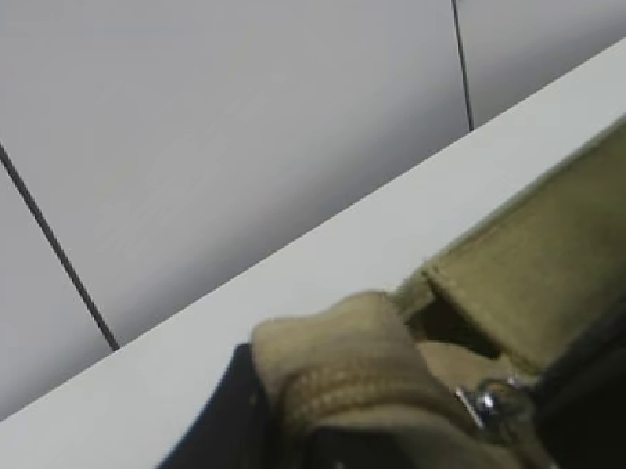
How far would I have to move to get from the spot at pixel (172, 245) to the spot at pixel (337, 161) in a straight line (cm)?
16.5 cm.
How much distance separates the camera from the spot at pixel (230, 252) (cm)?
57.5 cm.
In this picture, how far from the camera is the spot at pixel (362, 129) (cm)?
60.1 cm.
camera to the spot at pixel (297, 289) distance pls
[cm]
50.7 cm.
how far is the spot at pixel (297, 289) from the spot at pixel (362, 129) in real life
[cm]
17.3 cm.
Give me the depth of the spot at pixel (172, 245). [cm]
53.8 cm.
